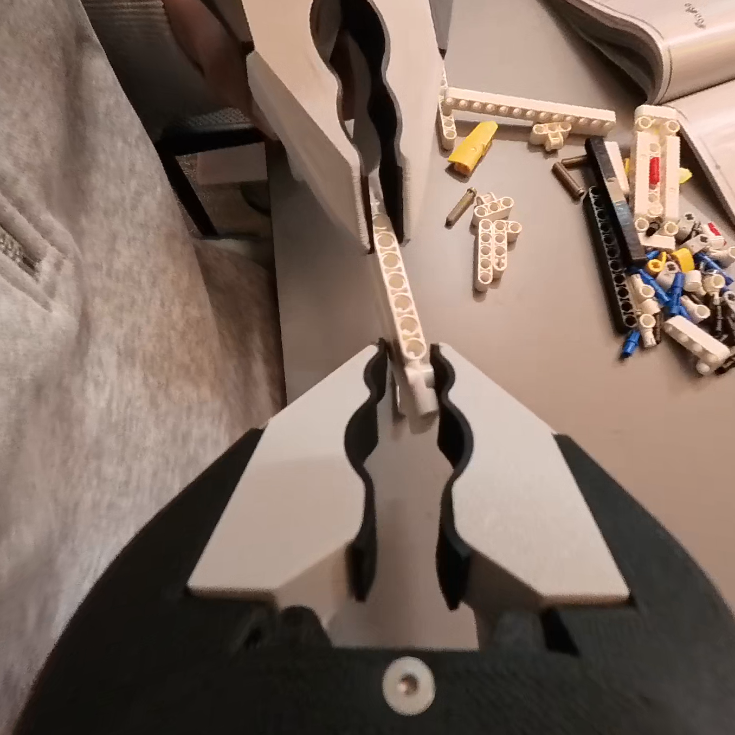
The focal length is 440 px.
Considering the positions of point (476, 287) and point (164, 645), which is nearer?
point (164, 645)

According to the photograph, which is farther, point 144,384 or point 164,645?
point 144,384

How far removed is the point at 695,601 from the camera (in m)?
0.056

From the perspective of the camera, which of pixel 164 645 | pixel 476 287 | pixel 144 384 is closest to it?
pixel 164 645

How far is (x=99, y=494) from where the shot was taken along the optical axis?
15.4 centimetres

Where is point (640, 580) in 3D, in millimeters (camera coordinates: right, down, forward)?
(41, 32, 60)

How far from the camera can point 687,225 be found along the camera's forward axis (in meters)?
0.226

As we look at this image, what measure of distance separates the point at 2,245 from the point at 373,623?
6.84 inches

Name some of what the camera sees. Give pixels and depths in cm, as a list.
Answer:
- beam [397, 286]: 14.0 cm
- open instruction booklet [679, 16]: 25.1 cm
- small white connector [421, 387]: 12.4 cm

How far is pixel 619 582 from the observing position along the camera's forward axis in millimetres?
60

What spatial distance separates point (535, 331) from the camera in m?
0.215

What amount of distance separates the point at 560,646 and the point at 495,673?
0.016 meters

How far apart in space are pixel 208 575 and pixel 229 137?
338mm

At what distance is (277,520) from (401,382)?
0.223 ft

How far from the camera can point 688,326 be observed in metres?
0.203

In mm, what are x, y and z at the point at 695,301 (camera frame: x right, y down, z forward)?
(172, -34, 213)

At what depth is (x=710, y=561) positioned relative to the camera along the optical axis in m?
0.172

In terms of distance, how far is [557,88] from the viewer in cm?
27.5
